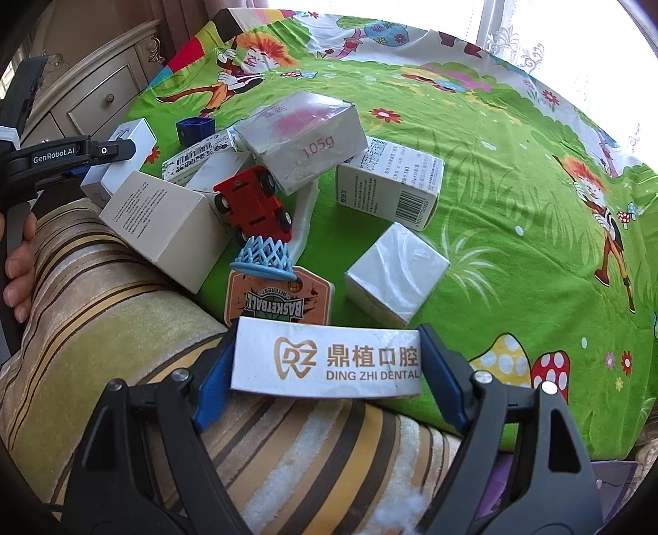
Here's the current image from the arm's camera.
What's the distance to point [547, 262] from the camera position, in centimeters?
Around 16.0cm
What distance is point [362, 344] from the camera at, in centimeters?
Around 9.7cm
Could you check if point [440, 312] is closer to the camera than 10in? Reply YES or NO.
YES
